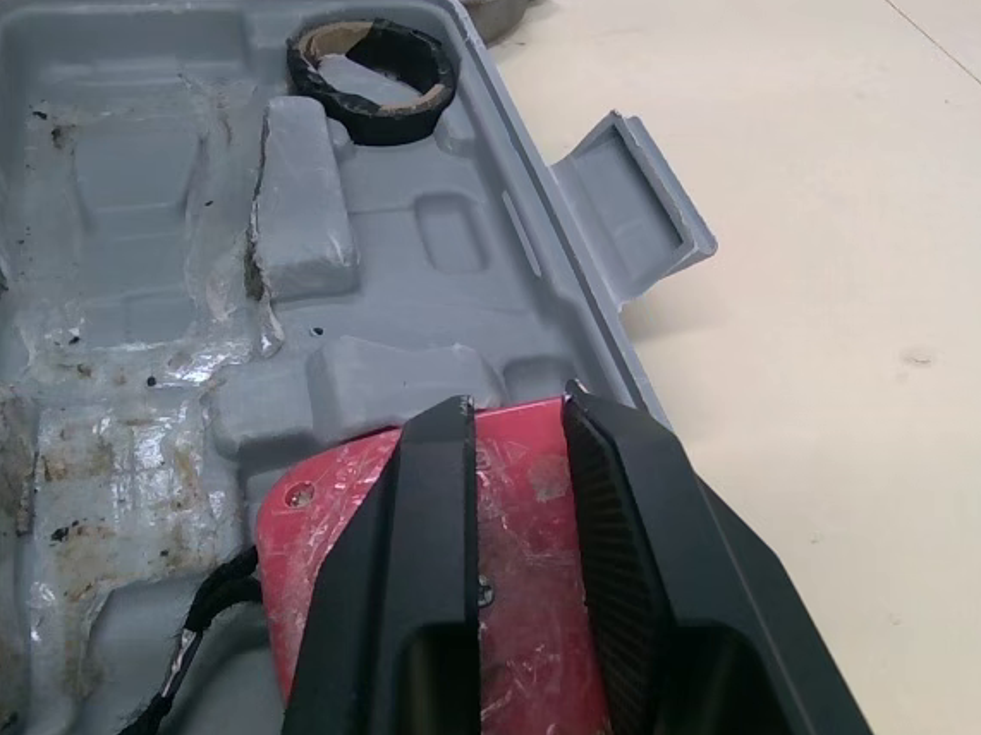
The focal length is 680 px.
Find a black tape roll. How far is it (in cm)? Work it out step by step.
Location: (394, 50)
Edges: (292, 83), (456, 83)
Size in the image = 456 - 292 = 164 px
Actual size: about 4.1 cm
Depth = focal length * actual size / size in the image = 680 * 4.1 / 164 = 17.0 cm
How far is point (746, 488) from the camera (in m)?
0.131
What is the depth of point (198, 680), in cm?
9.6
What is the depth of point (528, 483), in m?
0.099
